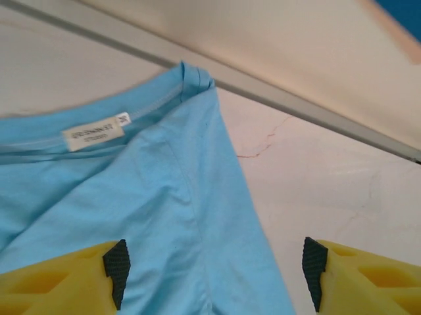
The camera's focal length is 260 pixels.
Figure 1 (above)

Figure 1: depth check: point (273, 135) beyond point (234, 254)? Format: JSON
{"result": true}
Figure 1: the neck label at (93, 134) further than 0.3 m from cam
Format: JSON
{"result": false}
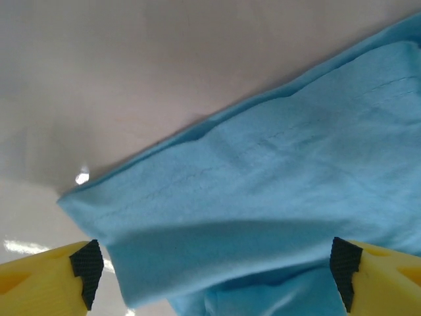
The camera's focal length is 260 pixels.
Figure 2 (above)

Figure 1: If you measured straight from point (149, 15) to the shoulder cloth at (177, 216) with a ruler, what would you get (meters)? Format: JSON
{"result_m": 0.179}
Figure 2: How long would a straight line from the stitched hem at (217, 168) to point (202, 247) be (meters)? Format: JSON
{"result_m": 0.040}
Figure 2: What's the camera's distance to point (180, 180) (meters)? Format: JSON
{"result_m": 0.109}
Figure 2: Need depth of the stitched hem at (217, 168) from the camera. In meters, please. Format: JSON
{"result_m": 0.108}
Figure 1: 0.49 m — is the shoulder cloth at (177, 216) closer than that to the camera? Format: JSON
{"result": true}
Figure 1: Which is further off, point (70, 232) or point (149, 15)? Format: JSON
{"result": "point (149, 15)"}
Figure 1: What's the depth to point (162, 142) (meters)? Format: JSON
{"result_m": 0.227}
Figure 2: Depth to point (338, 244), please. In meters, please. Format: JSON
{"result_m": 0.089}
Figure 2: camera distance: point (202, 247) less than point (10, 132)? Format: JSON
{"result": false}
